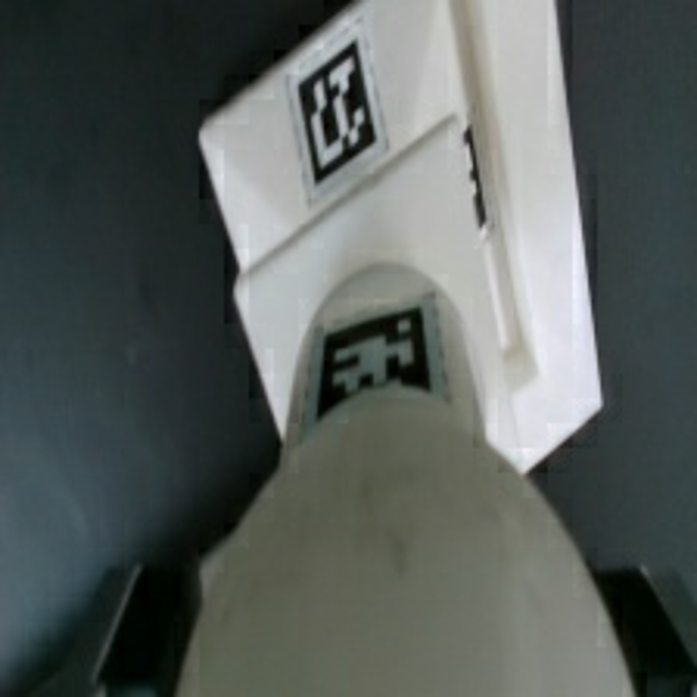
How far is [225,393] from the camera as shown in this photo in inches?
7.53

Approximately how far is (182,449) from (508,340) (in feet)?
0.420

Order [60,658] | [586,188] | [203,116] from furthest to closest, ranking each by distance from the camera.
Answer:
[60,658] > [586,188] > [203,116]

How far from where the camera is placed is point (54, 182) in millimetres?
166

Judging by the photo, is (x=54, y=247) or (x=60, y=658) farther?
(x=60, y=658)

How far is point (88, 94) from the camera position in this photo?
0.528 feet

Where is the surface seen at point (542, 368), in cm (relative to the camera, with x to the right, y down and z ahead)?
(6.6, 0.5, 17.1)

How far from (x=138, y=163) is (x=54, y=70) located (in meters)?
0.029

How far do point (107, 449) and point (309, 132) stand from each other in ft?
0.354

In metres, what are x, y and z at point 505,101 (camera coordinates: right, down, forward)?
(0.045, -0.040, 0.145)

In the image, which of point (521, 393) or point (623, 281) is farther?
point (623, 281)

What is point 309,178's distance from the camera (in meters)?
0.153

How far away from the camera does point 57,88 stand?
0.159 meters

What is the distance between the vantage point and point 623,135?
0.186m

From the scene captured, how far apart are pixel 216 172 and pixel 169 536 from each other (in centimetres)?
9.3

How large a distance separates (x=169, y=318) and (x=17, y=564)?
0.089 metres

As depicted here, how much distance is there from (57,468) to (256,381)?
0.258 ft

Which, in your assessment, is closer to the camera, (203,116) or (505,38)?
(505,38)

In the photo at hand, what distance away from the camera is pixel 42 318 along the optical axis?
0.176 m

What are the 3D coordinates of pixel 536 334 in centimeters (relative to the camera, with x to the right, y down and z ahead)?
(6.2, -0.2, 16.7)

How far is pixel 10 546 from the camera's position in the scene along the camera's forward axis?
0.195 metres

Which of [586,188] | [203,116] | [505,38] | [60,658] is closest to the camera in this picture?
[505,38]

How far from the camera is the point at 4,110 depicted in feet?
0.522
